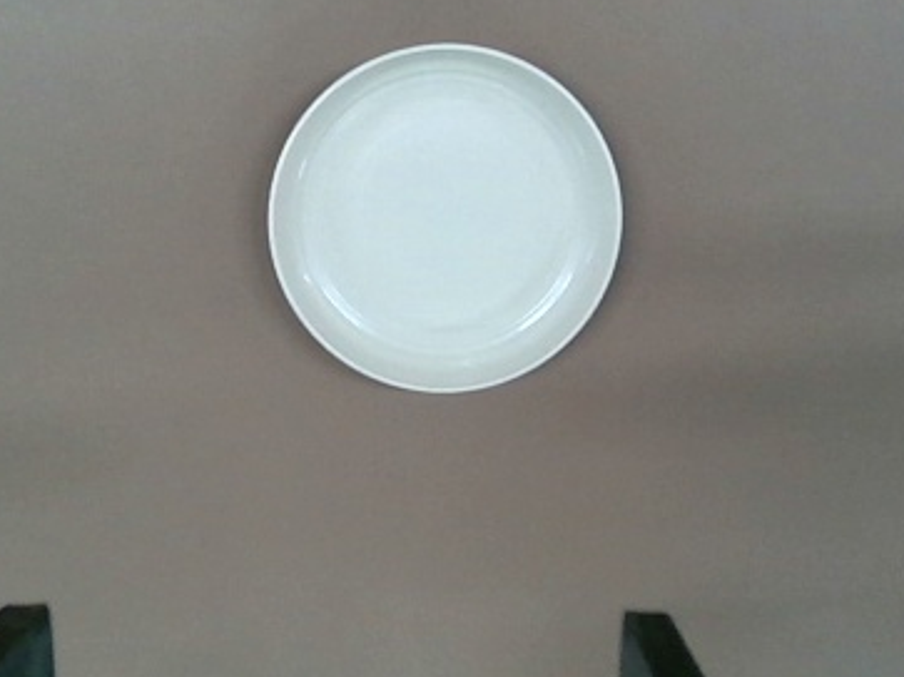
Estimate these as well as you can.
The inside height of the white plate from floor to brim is 16mm.
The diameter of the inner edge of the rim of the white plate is 186mm.
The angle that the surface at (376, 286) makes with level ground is 5 deg.
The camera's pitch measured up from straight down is 17 deg.
